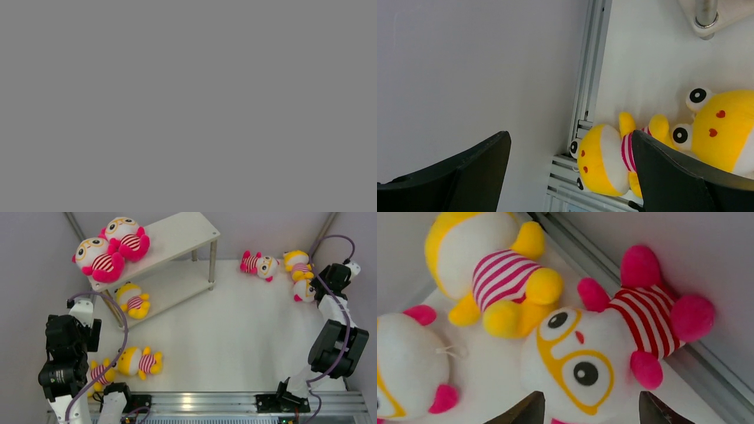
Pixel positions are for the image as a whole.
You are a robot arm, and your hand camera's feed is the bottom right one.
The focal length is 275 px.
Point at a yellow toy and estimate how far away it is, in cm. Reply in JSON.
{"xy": [486, 267], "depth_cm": 27.9}
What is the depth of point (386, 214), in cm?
30.1
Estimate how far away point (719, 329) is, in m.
0.235
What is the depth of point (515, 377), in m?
0.328
